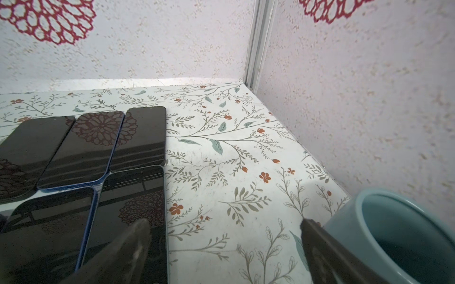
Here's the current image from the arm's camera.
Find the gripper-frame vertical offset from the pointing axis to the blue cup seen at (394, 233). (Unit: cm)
5.8 cm down
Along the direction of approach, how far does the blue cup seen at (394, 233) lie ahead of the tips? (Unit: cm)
3.9 cm
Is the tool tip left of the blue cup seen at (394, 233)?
yes
